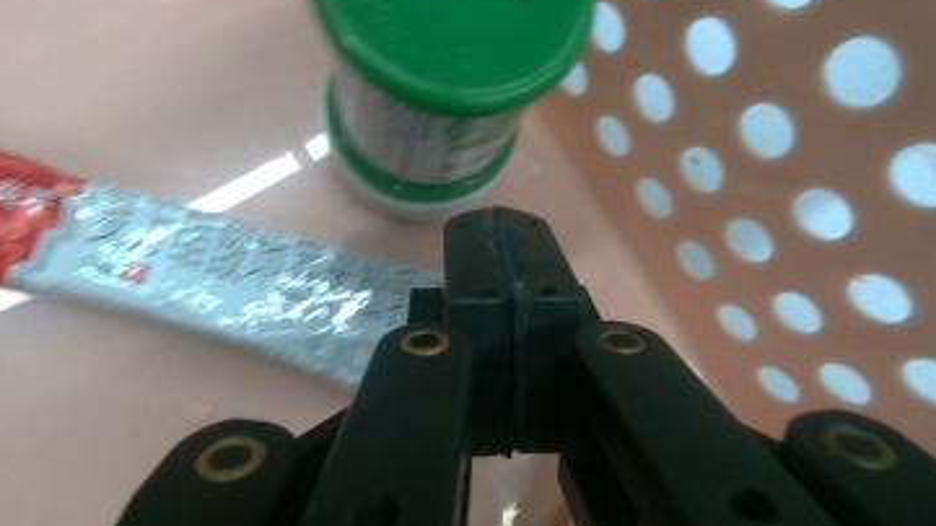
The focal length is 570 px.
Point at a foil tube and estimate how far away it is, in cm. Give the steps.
Position in the image: (156, 260)
Opposite edges: (146, 314), (177, 204)
Apparent span = sqrt((177 - 146)^2 + (314 - 204)^2) = 114 px
Actual span: about 2.0 cm
Depth = focal length * actual span / apparent span = 570 * 2.0 / 114 = 10.0 cm
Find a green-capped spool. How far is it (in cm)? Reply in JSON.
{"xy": [444, 86], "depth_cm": 7.3}
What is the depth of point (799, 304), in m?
0.097
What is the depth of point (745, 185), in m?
0.092
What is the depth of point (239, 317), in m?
0.102
